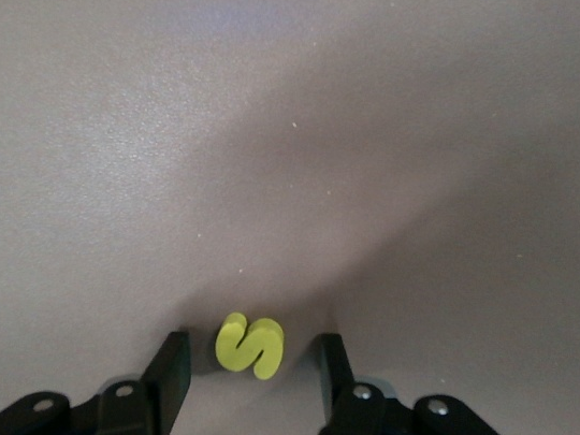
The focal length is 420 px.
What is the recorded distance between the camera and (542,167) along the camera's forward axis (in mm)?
142

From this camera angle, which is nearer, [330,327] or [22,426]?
[22,426]

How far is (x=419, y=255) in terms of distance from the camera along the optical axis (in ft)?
0.490

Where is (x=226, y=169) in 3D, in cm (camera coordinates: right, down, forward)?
(-2.2, -1.7, 14.5)

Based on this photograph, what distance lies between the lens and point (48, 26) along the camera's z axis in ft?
0.451

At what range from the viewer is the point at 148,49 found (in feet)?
0.453

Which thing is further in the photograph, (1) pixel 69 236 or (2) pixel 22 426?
(1) pixel 69 236

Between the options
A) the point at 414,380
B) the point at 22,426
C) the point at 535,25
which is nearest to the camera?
the point at 22,426

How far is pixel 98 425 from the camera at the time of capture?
10.3 cm

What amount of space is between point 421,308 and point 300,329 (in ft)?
0.148

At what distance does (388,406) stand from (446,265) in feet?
0.186

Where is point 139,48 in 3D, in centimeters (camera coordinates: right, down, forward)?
(-5.1, -5.7, 13.8)

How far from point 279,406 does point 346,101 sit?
11.8 centimetres

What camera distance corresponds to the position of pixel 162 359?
13.6 cm

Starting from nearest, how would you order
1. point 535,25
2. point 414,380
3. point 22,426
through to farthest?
point 22,426 → point 535,25 → point 414,380

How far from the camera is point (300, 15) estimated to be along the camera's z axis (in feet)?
0.441

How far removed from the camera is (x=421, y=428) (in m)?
0.105

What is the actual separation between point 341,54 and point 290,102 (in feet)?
0.075

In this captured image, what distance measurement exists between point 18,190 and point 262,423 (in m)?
0.128

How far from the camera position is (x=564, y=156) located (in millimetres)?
141

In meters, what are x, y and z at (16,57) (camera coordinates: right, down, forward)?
(-0.095, -0.055, 0.140)

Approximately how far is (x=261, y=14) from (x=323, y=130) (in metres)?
0.043

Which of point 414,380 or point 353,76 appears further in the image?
point 414,380
